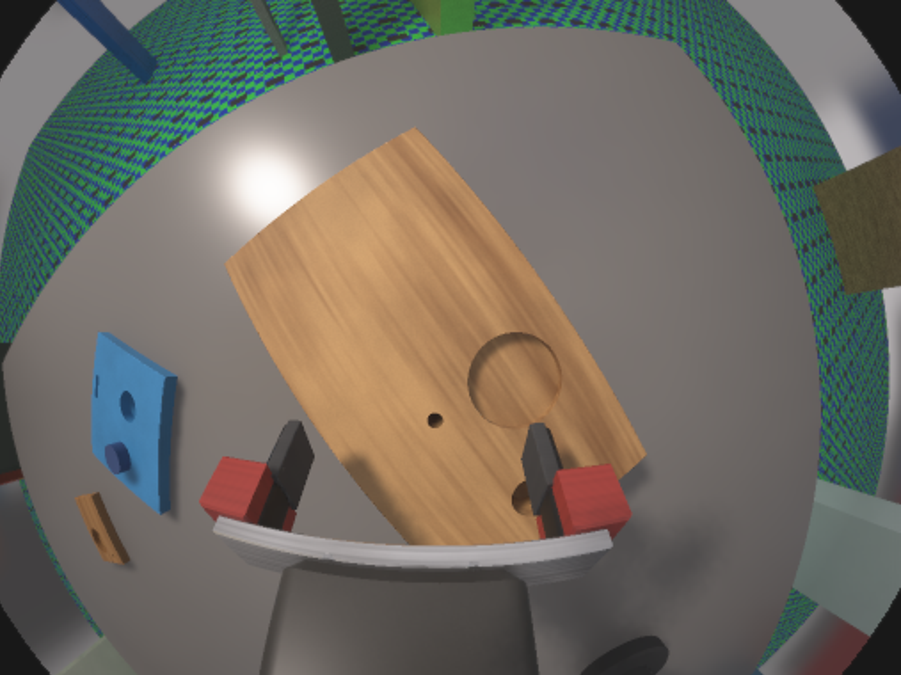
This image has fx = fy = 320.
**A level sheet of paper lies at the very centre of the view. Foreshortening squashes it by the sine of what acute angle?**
87 deg

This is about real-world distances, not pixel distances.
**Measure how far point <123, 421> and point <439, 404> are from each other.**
24.1 centimetres

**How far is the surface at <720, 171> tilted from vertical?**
90 deg

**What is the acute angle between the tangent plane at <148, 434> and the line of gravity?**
90 deg

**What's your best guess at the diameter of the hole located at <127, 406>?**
2.3 centimetres

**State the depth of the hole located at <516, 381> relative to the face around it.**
0.5 centimetres

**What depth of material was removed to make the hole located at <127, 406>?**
1.0 centimetres

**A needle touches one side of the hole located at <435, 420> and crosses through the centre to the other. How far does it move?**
0.6 centimetres

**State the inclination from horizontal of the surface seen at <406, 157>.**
0 deg

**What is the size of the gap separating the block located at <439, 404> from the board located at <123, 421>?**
9.3 centimetres

